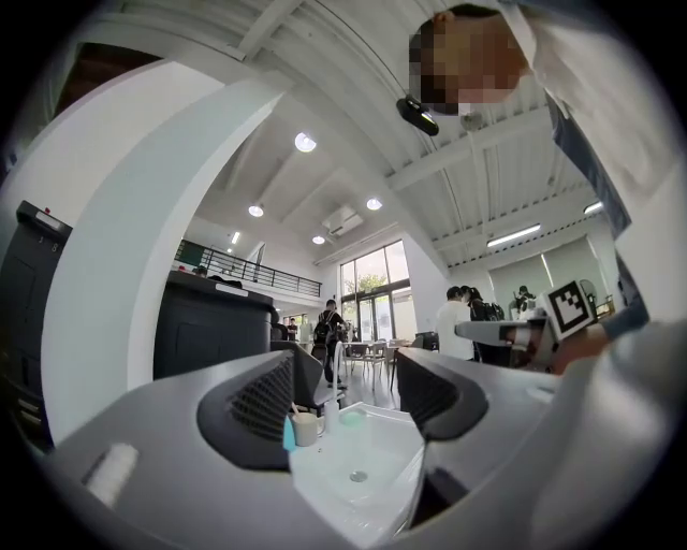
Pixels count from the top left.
Input: How far does the camera sit from the surface at [318, 202]?
Output: 5.88 m.
Input: Is it the surface at [302, 144] or the surface at [392, 293] that's closer to the camera?
Output: The surface at [302, 144].
Input: What's the camera depth reading for the surface at [376, 206]?
Output: 5.01 m.
Input: How much further from the camera does the surface at [296, 236] appear to be than the surface at [380, 231]?
Output: 1.59 m.
